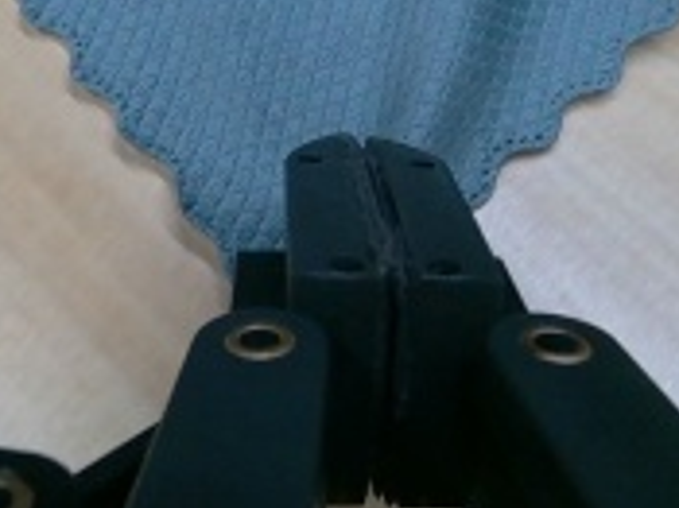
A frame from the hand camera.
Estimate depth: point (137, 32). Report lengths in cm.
~11.5 cm.

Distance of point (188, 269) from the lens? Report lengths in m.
~0.114 m.

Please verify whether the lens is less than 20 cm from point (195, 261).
Yep.

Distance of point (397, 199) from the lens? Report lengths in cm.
~9.0 cm.

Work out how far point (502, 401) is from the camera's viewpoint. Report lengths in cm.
~7.0 cm.

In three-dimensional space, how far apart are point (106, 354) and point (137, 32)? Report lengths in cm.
~4.4 cm.

